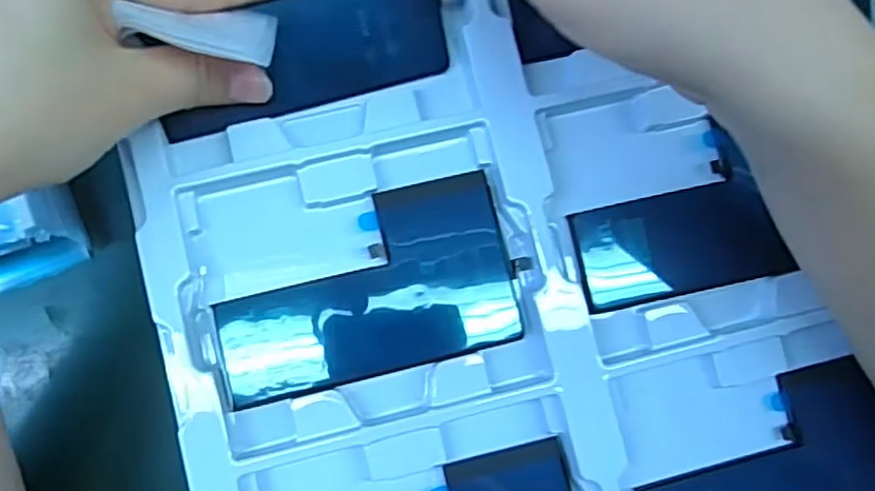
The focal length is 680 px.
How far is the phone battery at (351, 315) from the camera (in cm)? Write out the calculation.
Edges: (214, 329), (509, 257)
Actual span ≈ 11.2 cm
Span in pixels = √((509 - 214)² + (329 - 257)²) = 304 px
Distance from the camera = focal length × actual span / span in pixels = 680 × 11.2 / 304 = 25.1 cm
